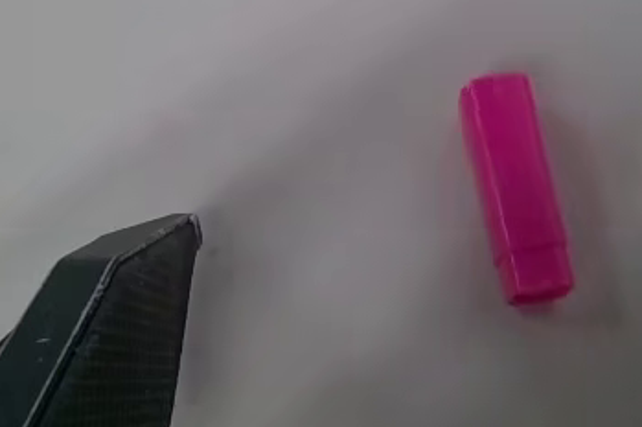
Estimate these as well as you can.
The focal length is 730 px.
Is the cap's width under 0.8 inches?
Yep.
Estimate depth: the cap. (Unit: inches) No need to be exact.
Maybe 4 inches.
